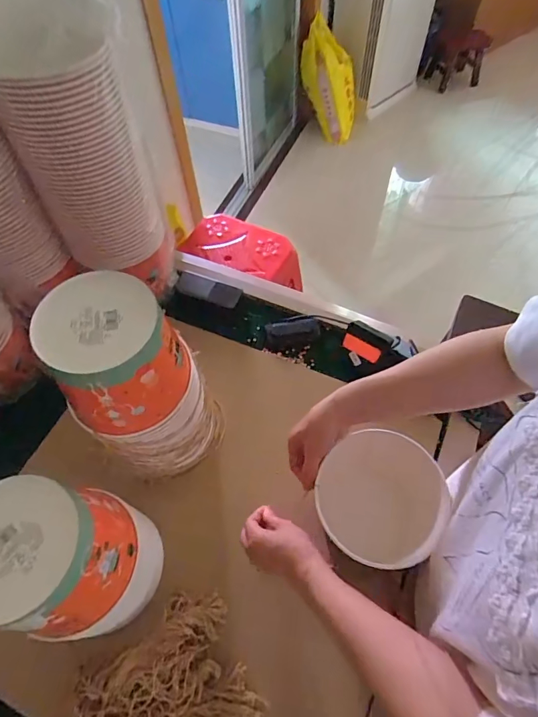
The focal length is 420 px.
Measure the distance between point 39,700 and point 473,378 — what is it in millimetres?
656

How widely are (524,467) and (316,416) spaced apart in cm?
24.0

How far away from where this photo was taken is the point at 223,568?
0.609 meters

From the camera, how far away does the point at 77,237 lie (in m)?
0.678

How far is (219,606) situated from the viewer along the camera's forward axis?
0.571m

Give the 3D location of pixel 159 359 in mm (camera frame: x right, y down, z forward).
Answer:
(-120, 1, 464)

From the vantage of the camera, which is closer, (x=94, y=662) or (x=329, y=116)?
(x=94, y=662)

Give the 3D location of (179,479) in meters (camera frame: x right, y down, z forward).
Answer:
(-0.139, 0.188, 0.656)

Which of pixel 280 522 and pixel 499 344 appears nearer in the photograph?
pixel 499 344

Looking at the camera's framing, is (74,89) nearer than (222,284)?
Yes

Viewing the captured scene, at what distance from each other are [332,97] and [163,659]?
253.5cm

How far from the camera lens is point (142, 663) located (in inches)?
20.20

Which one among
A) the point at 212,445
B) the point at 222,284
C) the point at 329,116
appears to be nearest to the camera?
the point at 212,445

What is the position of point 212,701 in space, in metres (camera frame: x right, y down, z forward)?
(-0.068, 0.414, 0.509)

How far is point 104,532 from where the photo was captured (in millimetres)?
443

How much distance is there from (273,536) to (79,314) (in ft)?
1.133

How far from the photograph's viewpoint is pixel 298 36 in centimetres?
197.9

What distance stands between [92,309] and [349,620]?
42.7 centimetres

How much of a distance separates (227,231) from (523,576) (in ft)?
3.419

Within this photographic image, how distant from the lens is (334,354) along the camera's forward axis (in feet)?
2.553

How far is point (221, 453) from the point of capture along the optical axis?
68.4cm

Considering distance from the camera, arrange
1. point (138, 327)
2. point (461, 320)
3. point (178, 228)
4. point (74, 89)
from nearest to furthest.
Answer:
point (138, 327) < point (74, 89) < point (178, 228) < point (461, 320)

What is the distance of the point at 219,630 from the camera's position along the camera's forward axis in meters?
0.552
